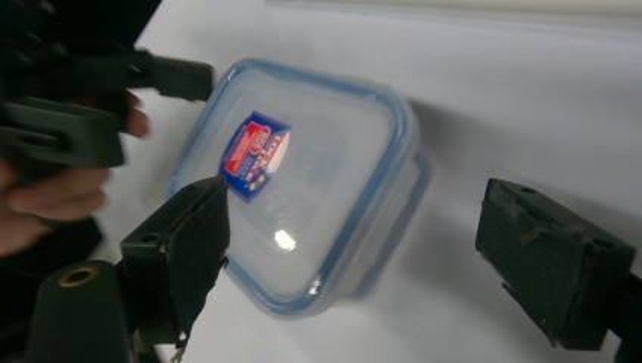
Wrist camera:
The real width of the container at x=306, y=133 is roughly 11.6cm.
Measured from the camera, the container at x=306, y=133 is 13.1cm away.
